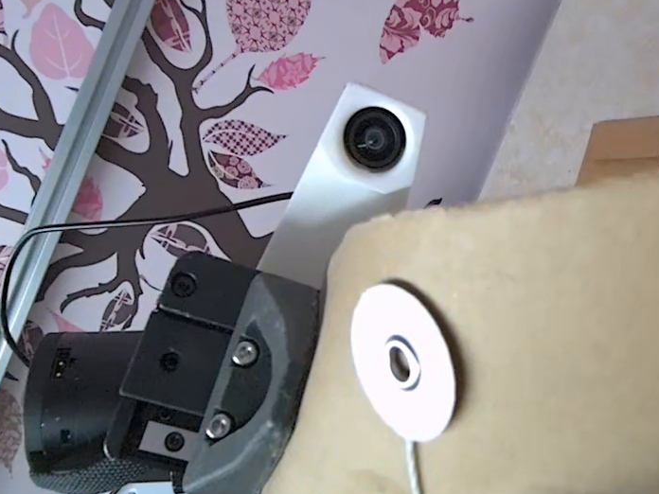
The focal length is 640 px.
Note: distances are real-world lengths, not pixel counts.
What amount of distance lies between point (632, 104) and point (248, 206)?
46.0cm

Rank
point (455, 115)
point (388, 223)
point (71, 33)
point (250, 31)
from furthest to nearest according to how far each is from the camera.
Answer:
point (455, 115) → point (250, 31) → point (71, 33) → point (388, 223)

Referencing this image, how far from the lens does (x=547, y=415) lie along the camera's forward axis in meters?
0.09

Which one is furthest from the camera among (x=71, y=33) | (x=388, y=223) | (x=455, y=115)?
(x=455, y=115)

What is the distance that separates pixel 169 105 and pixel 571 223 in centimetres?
73.2

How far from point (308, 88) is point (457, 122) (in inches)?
8.37

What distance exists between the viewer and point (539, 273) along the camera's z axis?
84mm

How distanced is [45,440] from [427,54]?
0.68 m

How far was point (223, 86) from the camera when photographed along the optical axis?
30.69 inches

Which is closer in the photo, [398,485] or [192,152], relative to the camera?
[398,485]

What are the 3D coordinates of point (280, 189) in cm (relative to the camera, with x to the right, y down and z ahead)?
(-5.2, -6.6, 82.7)

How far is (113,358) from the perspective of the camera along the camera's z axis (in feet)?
0.95

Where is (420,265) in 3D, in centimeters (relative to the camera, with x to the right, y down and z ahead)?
(1.5, 0.3, 9.9)

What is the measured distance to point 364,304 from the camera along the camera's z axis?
110 millimetres

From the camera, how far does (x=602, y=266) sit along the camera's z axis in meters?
0.07

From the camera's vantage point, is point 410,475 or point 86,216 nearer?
point 410,475

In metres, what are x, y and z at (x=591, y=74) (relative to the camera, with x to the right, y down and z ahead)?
(0.307, -0.193, 0.703)

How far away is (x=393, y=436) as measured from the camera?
118mm

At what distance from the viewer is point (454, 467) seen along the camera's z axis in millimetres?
108

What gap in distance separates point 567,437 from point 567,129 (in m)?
0.69

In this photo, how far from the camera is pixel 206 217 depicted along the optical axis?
0.81 metres

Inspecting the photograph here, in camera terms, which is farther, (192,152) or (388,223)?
(192,152)

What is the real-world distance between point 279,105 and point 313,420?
693 millimetres
